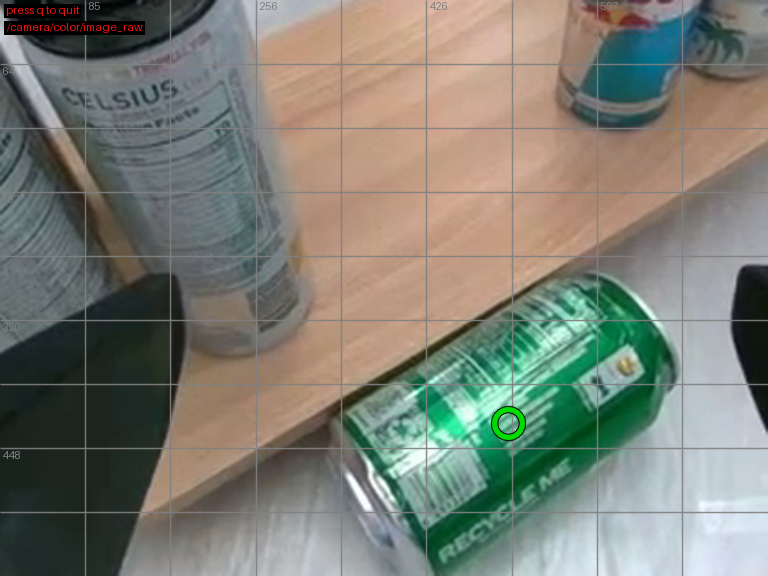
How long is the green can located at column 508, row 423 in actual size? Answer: 12.4 cm
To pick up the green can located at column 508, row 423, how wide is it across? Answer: 6.2 cm
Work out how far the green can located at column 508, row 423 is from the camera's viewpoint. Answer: 25.8 cm
